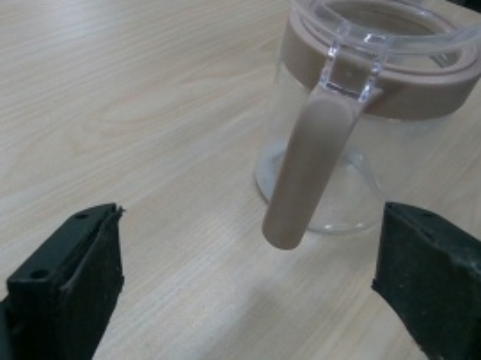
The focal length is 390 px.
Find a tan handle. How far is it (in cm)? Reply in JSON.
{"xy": [331, 112], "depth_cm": 12.2}
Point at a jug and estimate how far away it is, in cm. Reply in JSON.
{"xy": [384, 62], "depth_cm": 12.0}
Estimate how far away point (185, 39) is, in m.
0.33
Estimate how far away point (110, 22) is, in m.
0.33
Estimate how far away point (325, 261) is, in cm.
19.0
